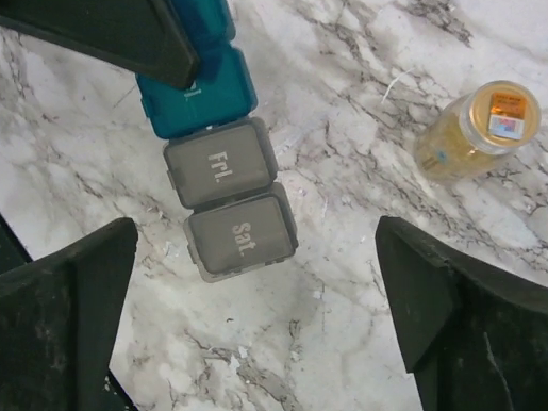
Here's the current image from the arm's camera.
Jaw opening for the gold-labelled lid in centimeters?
roughly 3.8 cm
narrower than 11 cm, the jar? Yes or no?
yes
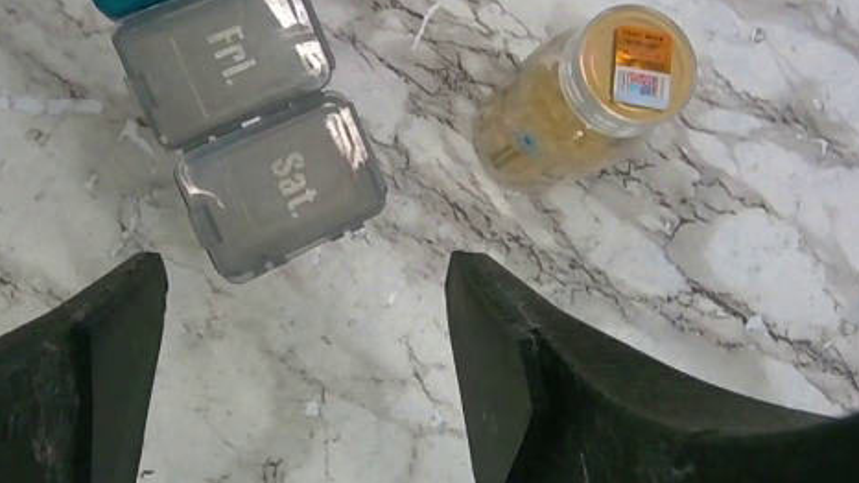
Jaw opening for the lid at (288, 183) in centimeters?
roughly 2.6 cm
